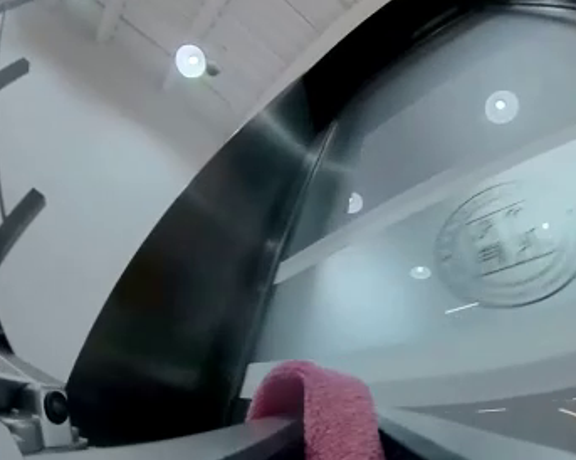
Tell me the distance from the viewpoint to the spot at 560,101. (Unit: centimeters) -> I'd estimate 17.3cm.
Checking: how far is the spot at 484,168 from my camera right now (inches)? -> 8.5in or so.
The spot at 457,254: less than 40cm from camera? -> yes
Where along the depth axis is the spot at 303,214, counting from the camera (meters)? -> It's about 0.555m away.
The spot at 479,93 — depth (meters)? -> It's roughly 0.310m from the lens.
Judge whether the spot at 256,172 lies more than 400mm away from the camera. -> yes
